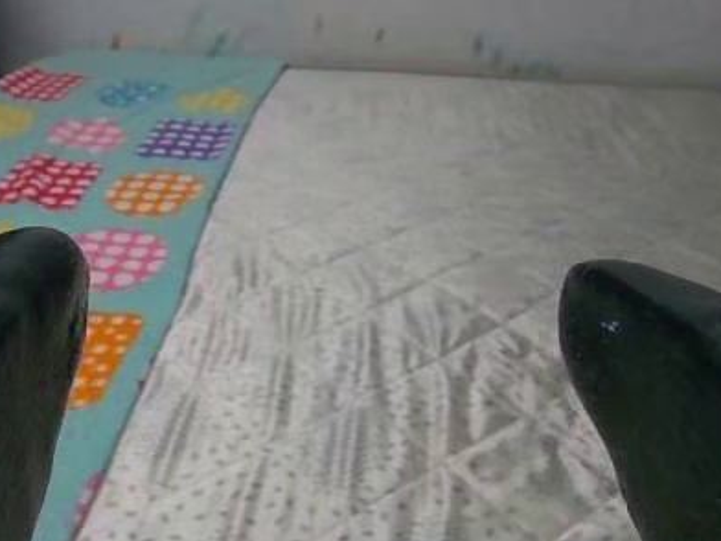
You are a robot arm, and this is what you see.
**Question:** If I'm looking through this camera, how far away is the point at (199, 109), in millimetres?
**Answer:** Roughly 1200 millimetres

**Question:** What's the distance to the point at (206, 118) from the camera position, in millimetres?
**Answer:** Roughly 1173 millimetres

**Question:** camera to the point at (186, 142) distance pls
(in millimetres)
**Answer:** Roughly 1093 millimetres

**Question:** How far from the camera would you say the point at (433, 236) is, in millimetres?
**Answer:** Roughly 910 millimetres

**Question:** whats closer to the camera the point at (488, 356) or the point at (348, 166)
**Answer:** The point at (488, 356)

